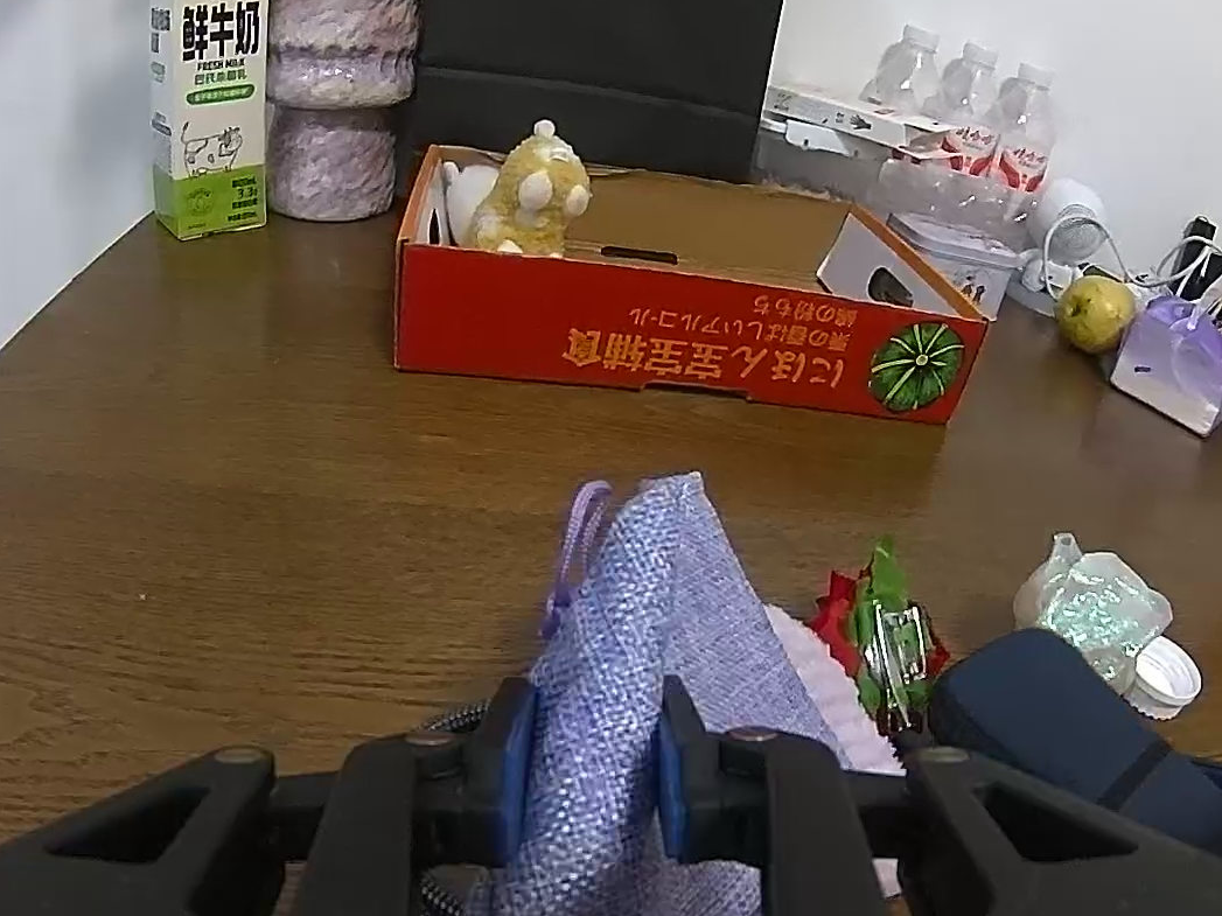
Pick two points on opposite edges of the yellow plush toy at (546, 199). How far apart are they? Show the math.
True size ≈ 5.5 cm
Endpoints: (498, 176), (577, 215)
Size in pixels = √((577 − 498)² + (215 − 176)²) = 88 px
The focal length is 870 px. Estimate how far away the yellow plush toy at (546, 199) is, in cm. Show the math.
Depth = focal length × true size / size in pixels = 870 × 5.5 / 88 = 54.4 cm
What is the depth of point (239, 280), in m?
0.520
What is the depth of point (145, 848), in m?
0.078
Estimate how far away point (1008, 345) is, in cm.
64.7
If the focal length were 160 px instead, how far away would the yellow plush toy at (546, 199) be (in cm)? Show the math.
Depth = focal length × true size / size in pixels = 160 × 5.5 / 88 = 10.0 cm
